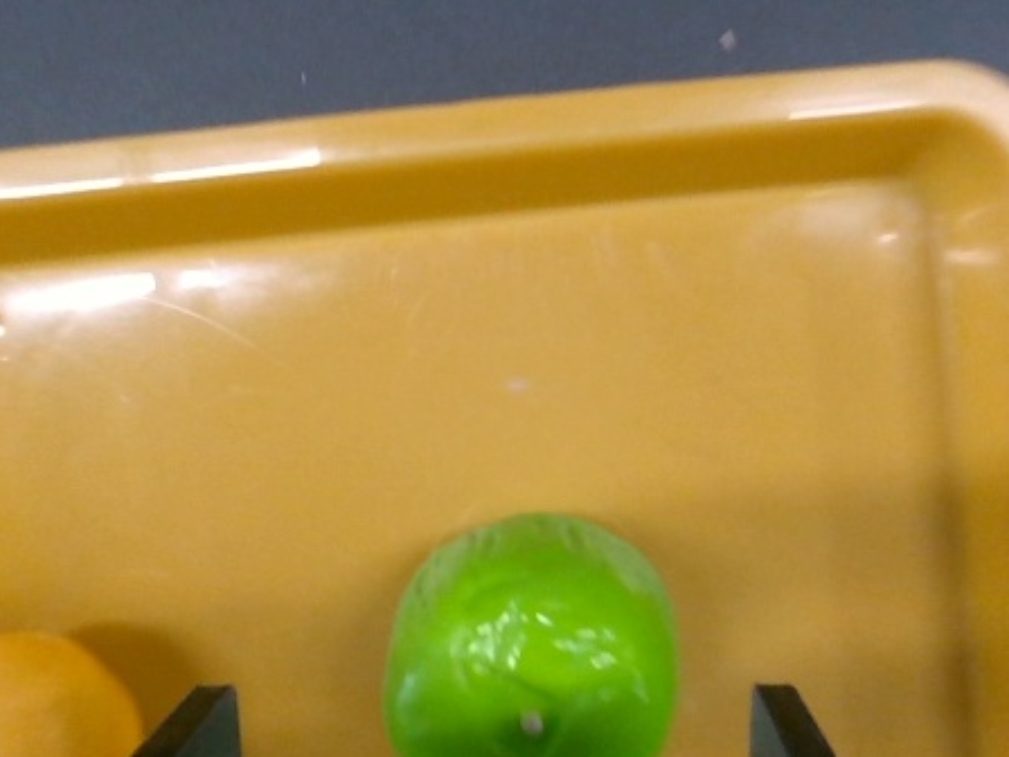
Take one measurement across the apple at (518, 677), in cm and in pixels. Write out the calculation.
Actual span: about 6.2 cm
Edge pixels: (386, 677), (676, 677)
Span in pixels = 676 - 386 = 290 px
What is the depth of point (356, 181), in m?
0.225
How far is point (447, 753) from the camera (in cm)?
17.6
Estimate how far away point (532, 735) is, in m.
0.171
